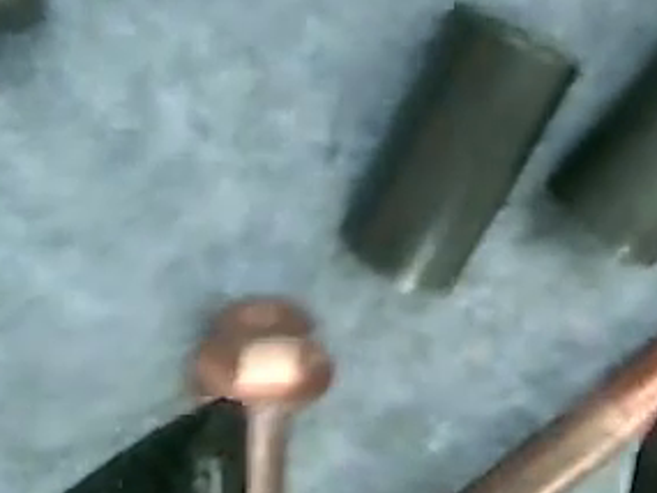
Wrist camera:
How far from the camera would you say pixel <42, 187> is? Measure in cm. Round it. 14 cm.
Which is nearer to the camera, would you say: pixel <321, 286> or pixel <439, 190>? Pixel <439, 190>.
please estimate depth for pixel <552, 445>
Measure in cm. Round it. 15 cm.
